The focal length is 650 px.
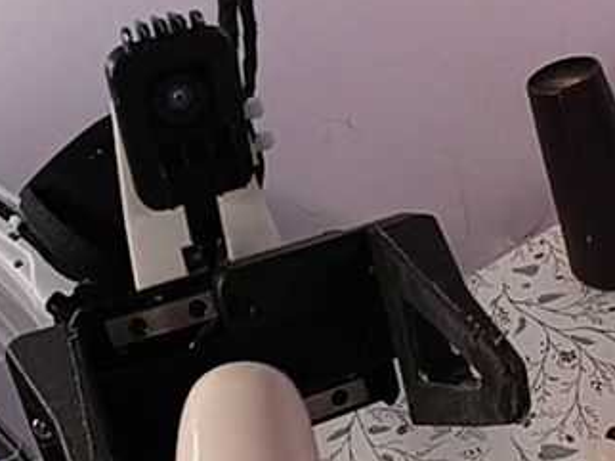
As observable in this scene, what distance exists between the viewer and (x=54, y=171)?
253mm

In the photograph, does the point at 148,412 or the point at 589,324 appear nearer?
the point at 148,412

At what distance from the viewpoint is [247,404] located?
0.096 metres

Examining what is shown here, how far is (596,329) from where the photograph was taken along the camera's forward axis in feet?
1.839

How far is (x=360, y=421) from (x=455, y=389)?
464 millimetres

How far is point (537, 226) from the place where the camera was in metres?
0.808

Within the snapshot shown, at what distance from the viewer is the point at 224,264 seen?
0.204 metres

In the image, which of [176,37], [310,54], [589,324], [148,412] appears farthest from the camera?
[310,54]

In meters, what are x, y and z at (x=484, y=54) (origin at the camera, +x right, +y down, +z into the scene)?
(0.206, -0.201, 0.716)

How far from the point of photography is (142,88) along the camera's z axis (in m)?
0.169

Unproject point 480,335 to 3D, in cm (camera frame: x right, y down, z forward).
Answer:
(4.1, 2.5, 14.9)

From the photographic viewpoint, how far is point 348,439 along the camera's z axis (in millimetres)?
601

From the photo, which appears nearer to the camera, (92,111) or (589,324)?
(589,324)

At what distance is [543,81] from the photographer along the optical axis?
540 millimetres

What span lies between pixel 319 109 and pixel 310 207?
0.111m

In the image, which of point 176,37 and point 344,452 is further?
point 344,452

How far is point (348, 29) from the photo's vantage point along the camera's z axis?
0.679 metres

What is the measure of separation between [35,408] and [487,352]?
0.380ft

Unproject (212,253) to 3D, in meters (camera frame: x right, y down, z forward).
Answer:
(-0.030, 0.007, 0.208)

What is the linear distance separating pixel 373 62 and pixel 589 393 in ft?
1.335

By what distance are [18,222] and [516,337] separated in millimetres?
463

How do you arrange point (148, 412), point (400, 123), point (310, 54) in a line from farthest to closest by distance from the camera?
point (400, 123), point (310, 54), point (148, 412)

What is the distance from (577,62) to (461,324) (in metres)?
0.459
